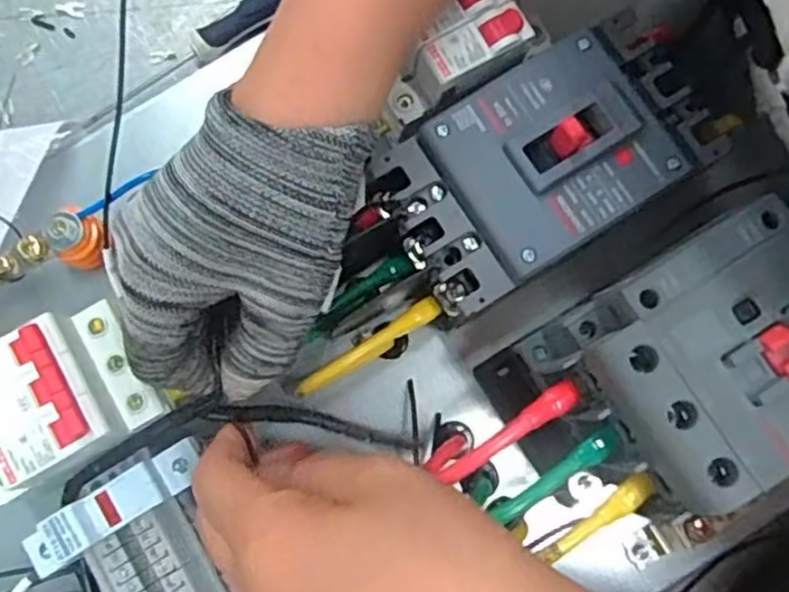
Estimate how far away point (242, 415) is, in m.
0.287
